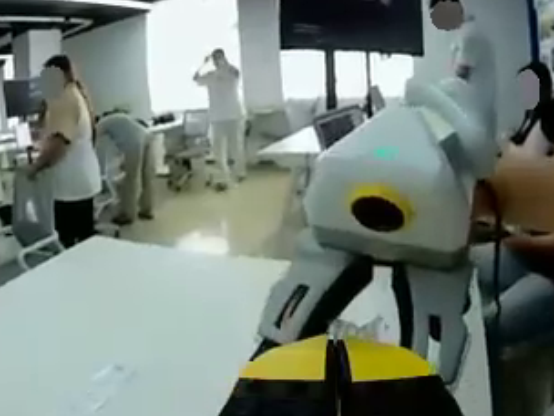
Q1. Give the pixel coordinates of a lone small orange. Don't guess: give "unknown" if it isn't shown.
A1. unknown

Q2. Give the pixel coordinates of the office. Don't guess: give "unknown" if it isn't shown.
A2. <71, 146>

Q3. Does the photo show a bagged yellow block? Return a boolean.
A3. false

